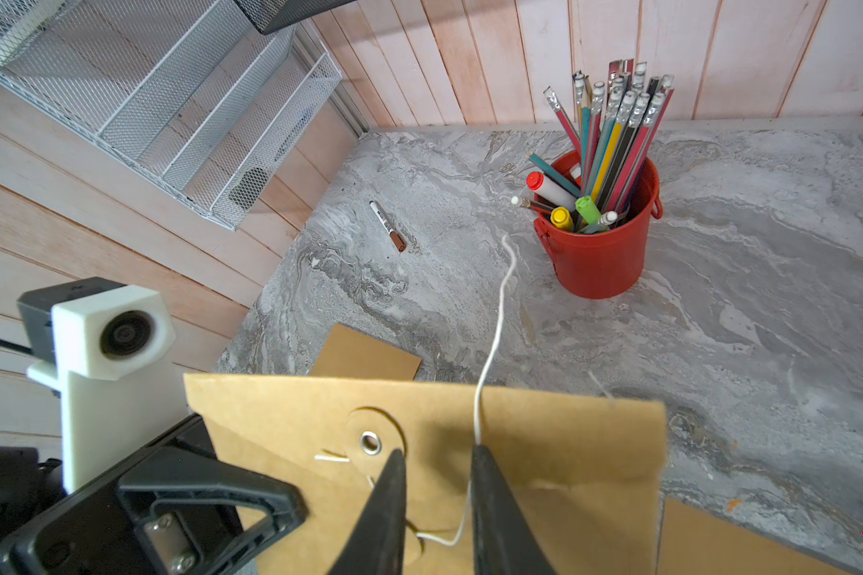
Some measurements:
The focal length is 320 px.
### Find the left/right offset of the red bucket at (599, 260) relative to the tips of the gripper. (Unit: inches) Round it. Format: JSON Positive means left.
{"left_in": -6}

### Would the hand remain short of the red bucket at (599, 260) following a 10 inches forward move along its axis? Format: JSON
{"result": false}

